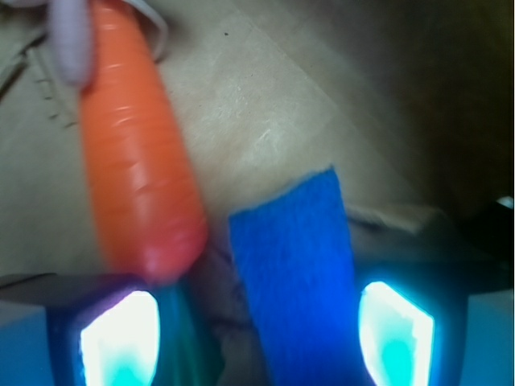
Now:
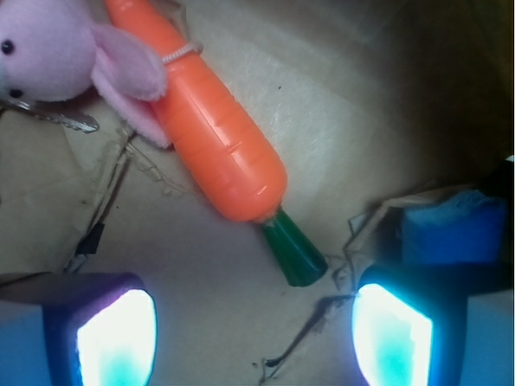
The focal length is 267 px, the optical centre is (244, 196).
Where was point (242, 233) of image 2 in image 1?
hidden
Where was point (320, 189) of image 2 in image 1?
[245, 169]
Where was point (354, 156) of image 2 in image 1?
[298, 142]
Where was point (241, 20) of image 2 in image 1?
out of view
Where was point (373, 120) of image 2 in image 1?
[333, 105]
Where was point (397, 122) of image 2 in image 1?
[362, 117]
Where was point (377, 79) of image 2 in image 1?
[348, 58]
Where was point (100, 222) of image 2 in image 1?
out of view
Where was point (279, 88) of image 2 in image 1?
[226, 34]
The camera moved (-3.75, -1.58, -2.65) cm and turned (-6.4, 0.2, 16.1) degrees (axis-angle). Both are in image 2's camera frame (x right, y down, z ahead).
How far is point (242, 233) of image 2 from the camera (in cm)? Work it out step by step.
Same point in image 1: hidden, so can't triangulate
Estimated depth ≈ 11.4 cm
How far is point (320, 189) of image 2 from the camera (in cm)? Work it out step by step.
Same point in image 1: (245, 169)
Lens distortion: small
With the camera's turn undone = (245, 169) rotated by (6.4, -0.2, -16.1) degrees = (232, 140)
Parallax in x = 232 - 320 = -88 px
Pixels from centre = 232 - 244 = -12 px
Depth = (focal length * move right - pixels from centre * move ahead) / parallax = (267 * (-3.75) - (-12) * (-2.65)) / (-88) = (-1001.25 - 31.8) / (-88) = -1033.05 / (-88) = 11.7 cm
